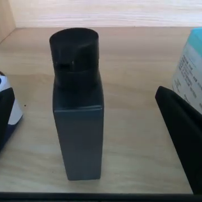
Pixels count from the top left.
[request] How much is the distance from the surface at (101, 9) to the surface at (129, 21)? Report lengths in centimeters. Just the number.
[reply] 6.4
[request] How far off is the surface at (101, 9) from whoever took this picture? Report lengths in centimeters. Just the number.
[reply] 38.7
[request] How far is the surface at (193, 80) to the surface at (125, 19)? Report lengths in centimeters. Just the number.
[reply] 25.5
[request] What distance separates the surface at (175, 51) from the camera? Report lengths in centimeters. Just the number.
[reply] 32.1
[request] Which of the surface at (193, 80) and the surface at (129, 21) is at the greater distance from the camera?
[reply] surface at (129, 21)
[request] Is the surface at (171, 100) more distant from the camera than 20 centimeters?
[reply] No.
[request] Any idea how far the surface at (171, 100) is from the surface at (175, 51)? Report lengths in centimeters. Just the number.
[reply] 23.6
